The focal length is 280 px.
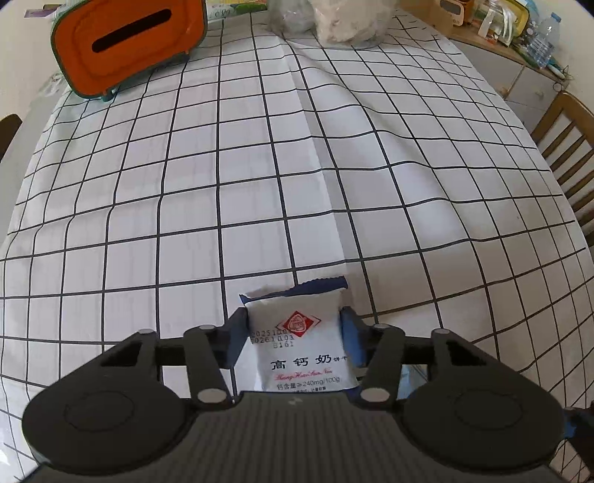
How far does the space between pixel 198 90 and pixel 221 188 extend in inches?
5.84

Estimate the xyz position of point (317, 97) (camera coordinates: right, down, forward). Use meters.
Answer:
(0.024, -0.155, 0.254)

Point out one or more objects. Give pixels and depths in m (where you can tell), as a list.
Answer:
- white snack packet (297, 334): 0.138 m
- wooden chair (568, 148)
- white tablecloth (259, 167): 0.213 m
- clear plastic bag (342, 18)

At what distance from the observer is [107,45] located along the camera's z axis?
19.5 cm

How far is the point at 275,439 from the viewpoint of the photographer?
0.047 metres

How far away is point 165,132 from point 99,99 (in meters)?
0.163

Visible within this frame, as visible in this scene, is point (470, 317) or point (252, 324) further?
point (470, 317)

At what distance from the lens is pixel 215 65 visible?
28.1 cm

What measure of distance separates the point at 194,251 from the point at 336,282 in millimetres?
98

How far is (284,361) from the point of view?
13.4 centimetres

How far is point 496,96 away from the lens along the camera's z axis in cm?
30.0

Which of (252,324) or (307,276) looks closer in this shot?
(252,324)

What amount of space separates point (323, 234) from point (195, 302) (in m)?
0.098

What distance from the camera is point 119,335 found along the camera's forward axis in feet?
0.510

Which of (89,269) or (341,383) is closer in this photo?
(341,383)

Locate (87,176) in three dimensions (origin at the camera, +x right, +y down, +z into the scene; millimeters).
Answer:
(-201, -70, 208)

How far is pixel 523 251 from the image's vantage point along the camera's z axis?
0.192 m

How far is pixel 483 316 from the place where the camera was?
0.168 meters
